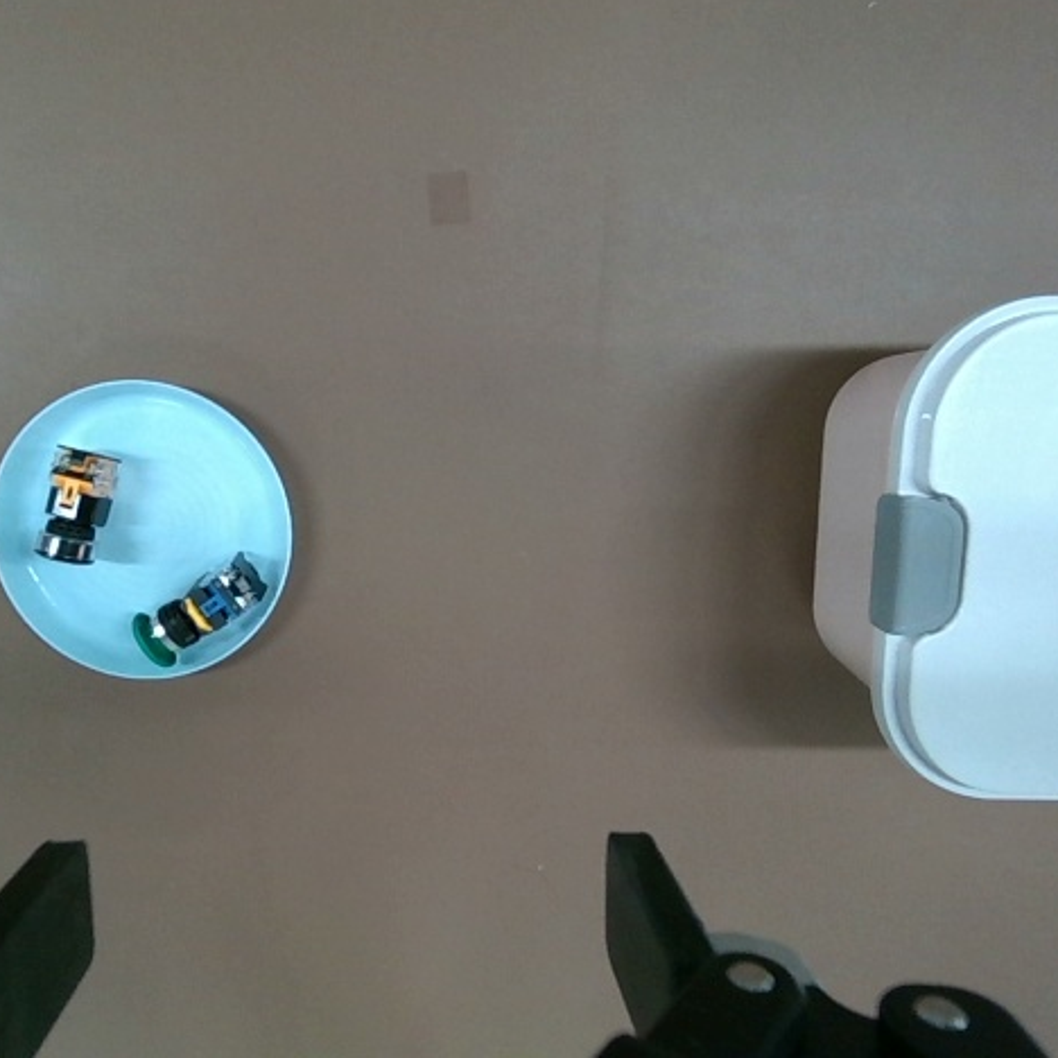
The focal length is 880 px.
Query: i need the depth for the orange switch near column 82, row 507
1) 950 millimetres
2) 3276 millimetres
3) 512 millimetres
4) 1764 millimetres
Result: 3
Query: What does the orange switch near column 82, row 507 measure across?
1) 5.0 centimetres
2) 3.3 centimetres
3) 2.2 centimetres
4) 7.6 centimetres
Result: 2
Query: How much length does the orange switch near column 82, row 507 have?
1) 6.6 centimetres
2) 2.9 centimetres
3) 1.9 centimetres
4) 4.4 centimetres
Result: 1
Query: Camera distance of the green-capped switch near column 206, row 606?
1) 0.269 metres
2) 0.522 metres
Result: 2
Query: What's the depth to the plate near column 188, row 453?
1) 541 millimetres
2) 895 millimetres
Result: 1
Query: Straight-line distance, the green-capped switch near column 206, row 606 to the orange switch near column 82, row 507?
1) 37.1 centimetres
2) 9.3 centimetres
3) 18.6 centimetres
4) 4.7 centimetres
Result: 2
